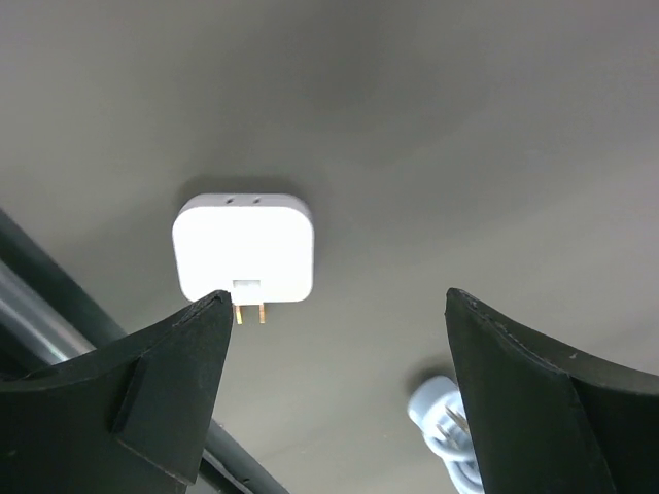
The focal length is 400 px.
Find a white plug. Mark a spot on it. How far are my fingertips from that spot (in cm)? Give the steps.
Where the fingertips would meet: at (337, 299), depth ≈ 14.9 cm
White plug: at (241, 244), depth ≈ 19.0 cm
Ahead = object depth − fingertip depth = 19.0 − 14.9 = 4.1 cm
Right of the fingertips ≈ -4.5 cm
Down from the fingertips ≈ -2.1 cm
Straight-line distance = √(ahead² + right² + down²) = √(4.1² + (-4.5)² + (-2.1)²) = 6.4 cm
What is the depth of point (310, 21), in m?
0.16
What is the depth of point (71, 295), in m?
0.21
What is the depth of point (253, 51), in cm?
16.6
